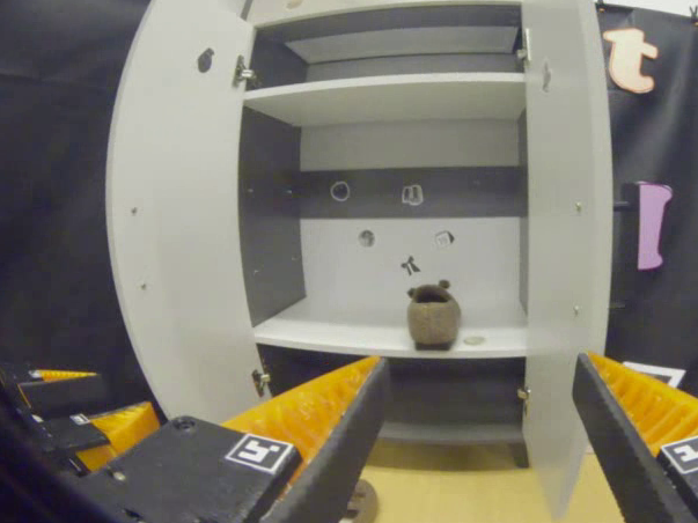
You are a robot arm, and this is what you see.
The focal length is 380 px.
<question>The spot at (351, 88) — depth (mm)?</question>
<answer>517 mm</answer>
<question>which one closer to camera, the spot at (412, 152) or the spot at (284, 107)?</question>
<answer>The spot at (284, 107)</answer>
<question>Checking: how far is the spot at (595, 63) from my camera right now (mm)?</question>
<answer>192 mm</answer>
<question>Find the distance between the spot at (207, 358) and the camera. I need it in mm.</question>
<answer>509 mm</answer>
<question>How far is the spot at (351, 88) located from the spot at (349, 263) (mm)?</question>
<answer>456 mm</answer>
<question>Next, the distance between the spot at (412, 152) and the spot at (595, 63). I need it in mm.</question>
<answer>592 mm</answer>
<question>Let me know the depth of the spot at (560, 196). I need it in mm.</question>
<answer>300 mm</answer>
